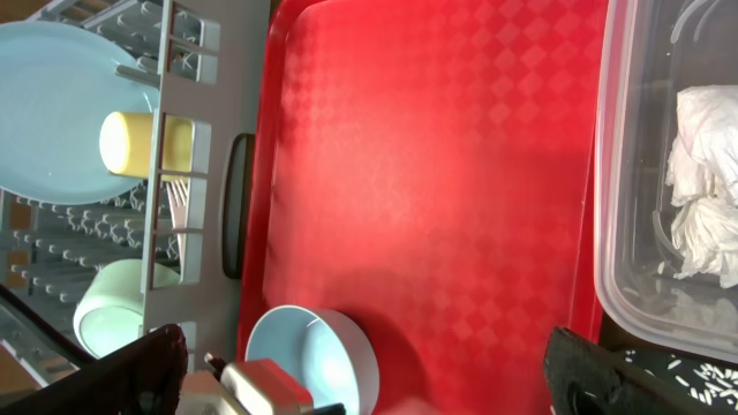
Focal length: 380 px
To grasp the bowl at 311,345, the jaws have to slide left.
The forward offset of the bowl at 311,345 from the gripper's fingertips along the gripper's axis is 17 cm.
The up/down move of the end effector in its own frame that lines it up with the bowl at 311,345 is 17 cm down.
